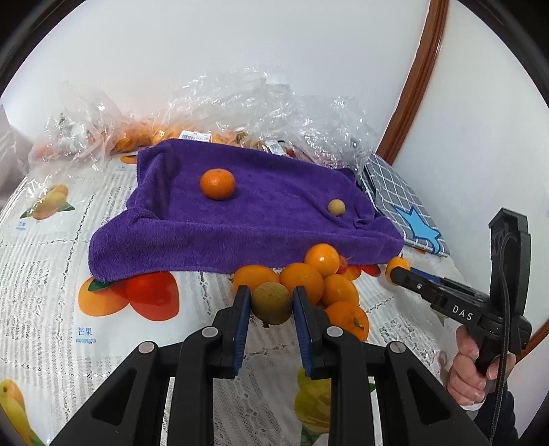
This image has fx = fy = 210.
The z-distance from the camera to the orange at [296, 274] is 16 centimeters.
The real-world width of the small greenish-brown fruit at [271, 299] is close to 2 centimeters.
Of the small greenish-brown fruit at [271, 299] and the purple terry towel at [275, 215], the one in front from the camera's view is the small greenish-brown fruit.
